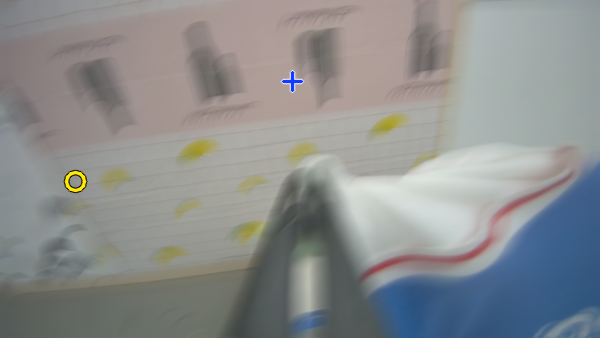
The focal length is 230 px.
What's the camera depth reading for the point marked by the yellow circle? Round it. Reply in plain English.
0.70 m from the camera.

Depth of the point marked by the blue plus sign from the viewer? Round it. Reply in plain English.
Roughly 0.64 m.

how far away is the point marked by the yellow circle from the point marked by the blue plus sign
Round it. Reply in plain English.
I get 0.75 m.

